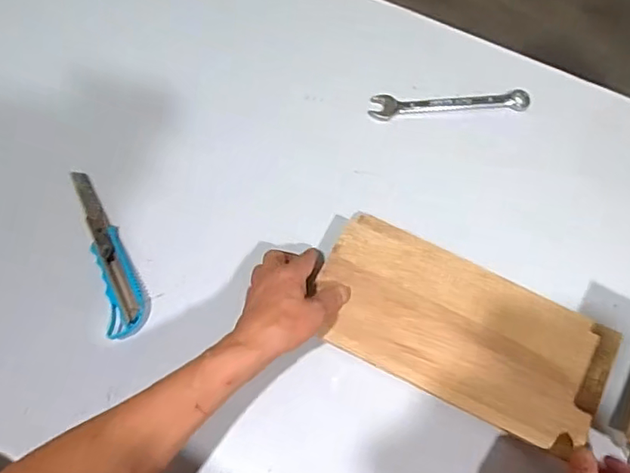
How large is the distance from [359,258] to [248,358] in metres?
0.182

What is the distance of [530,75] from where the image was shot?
0.708 m

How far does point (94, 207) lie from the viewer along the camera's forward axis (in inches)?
25.28

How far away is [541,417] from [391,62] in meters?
0.501

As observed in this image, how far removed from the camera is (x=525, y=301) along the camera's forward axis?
0.548 metres

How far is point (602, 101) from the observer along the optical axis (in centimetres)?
69.5

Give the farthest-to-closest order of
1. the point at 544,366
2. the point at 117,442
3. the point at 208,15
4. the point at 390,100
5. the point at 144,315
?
the point at 208,15, the point at 390,100, the point at 144,315, the point at 544,366, the point at 117,442

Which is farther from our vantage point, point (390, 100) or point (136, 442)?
point (390, 100)

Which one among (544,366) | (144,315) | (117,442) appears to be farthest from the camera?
(144,315)

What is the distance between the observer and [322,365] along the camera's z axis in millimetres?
559

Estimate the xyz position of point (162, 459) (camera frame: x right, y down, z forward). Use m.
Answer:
(-0.123, 0.182, 0.423)

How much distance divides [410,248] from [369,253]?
1.82 inches

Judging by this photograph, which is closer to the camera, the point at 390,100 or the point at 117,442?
the point at 117,442

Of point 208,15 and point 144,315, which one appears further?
point 208,15

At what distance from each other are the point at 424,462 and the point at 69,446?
0.332 meters

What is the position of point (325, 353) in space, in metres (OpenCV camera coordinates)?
(0.012, 0.126, 0.563)

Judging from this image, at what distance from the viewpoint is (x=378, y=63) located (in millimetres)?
770

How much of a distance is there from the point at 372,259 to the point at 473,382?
0.539 ft

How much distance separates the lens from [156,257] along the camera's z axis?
62.8cm

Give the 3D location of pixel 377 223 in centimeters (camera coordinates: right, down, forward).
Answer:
(7.0, -1.1, 60.4)

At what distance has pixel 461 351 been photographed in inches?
20.70

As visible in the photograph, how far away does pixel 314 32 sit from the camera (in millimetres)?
792

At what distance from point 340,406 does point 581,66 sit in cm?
162.5
